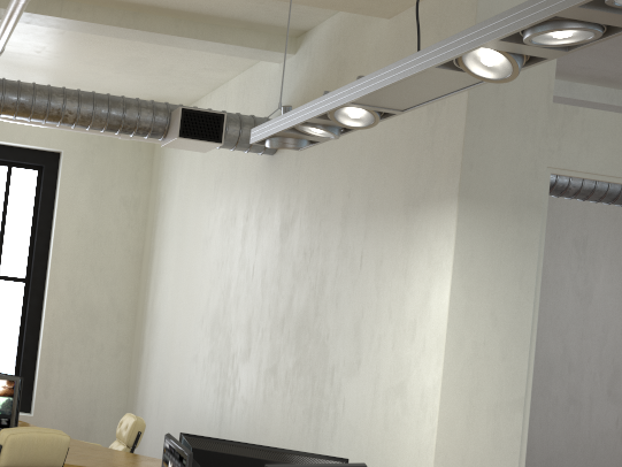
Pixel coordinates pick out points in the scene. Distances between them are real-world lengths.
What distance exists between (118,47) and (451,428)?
198 inches

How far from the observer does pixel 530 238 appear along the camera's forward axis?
6.68m

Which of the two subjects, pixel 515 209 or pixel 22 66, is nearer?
pixel 515 209

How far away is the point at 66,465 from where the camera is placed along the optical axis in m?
7.37

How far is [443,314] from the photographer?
6.46 metres

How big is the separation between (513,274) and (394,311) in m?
0.76

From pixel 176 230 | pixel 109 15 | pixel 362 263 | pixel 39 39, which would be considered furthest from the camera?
pixel 176 230

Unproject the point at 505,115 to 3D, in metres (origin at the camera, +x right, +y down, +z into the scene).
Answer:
(1.09, -0.69, 6.67)

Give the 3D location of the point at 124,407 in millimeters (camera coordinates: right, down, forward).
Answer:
(-2238, 2163, 12550)

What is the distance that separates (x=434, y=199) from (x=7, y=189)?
7.21 m

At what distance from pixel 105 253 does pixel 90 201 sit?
67 cm

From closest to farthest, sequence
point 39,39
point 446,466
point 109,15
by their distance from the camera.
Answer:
1. point 446,466
2. point 109,15
3. point 39,39

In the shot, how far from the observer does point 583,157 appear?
22.5 feet

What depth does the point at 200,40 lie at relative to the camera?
28.9 feet

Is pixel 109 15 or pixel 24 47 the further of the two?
pixel 24 47

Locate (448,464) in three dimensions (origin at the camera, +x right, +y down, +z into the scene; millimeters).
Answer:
(769, 1346, 6361)

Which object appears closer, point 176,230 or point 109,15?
point 109,15

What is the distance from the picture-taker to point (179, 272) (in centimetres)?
1127

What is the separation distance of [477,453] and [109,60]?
5.52 meters

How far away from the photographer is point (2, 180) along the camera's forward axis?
19916mm

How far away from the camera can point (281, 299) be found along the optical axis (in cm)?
865

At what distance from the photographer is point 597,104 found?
33.8ft

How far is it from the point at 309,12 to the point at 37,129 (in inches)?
200
